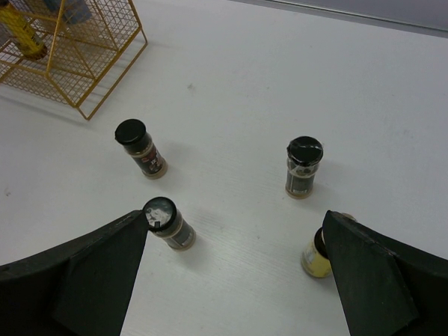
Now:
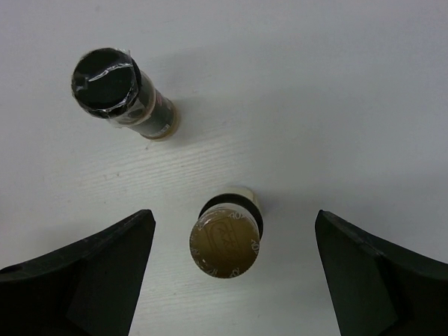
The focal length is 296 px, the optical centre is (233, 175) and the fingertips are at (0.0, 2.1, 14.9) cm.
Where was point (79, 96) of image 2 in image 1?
[291, 149]
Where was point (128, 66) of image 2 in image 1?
[320, 149]
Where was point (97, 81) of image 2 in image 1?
[302, 148]
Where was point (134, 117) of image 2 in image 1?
[304, 172]
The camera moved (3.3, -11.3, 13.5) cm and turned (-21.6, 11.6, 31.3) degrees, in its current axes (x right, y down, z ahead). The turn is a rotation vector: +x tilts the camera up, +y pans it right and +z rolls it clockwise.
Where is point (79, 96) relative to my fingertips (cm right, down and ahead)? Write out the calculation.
Same point in image 1: (291, 149)
Lens distortion: small
With the camera's turn undone = (291, 149) rotated by (21.6, -11.6, -31.3) degrees = (179, 20)
Shift in x = 179 - 79 = 100 px
Pixels from centre = 179 - 233 = -54 px
Depth = (focal length * move right - pixels from centre * move ahead) / shift = (296 * 3.3 - (-54) * 13.5) / 100 = (976.8 - (-729)) / 100 = 1705.8 / 100 = 17.1 cm
Right of the camera = (x - centre x) * depth / focal length = (79 - 233) * 17.1 / 296 = -8.9 cm
Down from the camera = (y - centre y) * depth / focal length = (96 - 175) * 17.1 / 296 = -4.6 cm
Offset = (right, down, depth) - fingertips = (-8.9, -4.6, 17.1) - (0.0, 2.1, 14.9) = (-8.9, -6.7, 2.2) cm
Between the fingers? no
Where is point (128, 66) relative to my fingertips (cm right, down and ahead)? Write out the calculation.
Same point in image 1: (320, 149)
Lens distortion: small
With the camera's turn undone = (320, 149) rotated by (21.6, -11.6, -31.3) degrees = (207, 4)
Shift in x = 207 - 128 = 79 px
Pixels from centre = 207 - 233 = -26 px
Depth = (focal length * move right - pixels from centre * move ahead) / shift = (296 * 3.3 - (-26) * 13.5) / 79 = (976.8 - (-351)) / 79 = 1327.8 / 79 = 16.8 cm
Right of the camera = (x - centre x) * depth / focal length = (128 - 233) * 16.8 / 296 = -6.0 cm
Down from the camera = (y - centre y) * depth / focal length = (66 - 175) * 16.8 / 296 = -6.2 cm
Offset = (right, down, depth) - fingertips = (-6.0, -6.2, 16.8) - (0.0, 2.1, 14.9) = (-6.0, -8.3, 1.9) cm
Between the fingers? no
